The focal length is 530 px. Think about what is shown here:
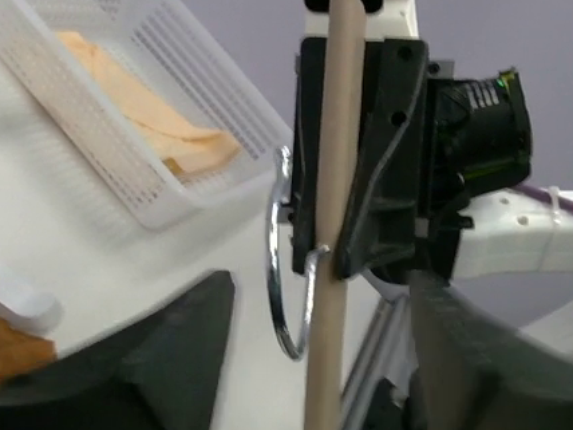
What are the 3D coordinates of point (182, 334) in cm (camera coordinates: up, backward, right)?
(-2.3, -10.3, -2.0)

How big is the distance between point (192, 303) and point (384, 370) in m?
0.647

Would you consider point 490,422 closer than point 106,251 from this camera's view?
Yes

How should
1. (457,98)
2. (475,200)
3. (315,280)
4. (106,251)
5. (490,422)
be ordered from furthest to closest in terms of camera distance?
1. (106,251)
2. (475,200)
3. (457,98)
4. (315,280)
5. (490,422)

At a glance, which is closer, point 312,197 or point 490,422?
point 490,422

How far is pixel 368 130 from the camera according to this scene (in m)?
0.225

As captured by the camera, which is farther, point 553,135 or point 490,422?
point 553,135

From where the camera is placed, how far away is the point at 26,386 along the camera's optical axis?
0.074 m

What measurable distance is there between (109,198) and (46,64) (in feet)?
0.484

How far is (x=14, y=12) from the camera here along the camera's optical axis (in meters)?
0.542

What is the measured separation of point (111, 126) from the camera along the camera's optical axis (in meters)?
0.535

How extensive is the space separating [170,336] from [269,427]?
0.483m

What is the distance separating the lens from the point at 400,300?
850 mm

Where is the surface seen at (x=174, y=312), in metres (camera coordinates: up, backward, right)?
(-0.020, -0.110, -0.023)

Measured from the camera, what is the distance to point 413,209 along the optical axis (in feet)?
0.812

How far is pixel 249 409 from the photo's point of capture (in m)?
0.537

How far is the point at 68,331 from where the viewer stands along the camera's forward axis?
468mm

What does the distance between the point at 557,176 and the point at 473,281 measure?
21.3 cm

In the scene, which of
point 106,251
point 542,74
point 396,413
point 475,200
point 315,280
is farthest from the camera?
point 542,74

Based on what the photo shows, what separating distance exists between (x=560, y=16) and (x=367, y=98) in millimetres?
521

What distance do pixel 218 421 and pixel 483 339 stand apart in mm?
464

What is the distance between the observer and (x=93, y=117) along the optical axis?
54.6cm

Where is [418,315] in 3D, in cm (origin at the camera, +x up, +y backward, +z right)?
(-2.5, -12.6, 3.2)
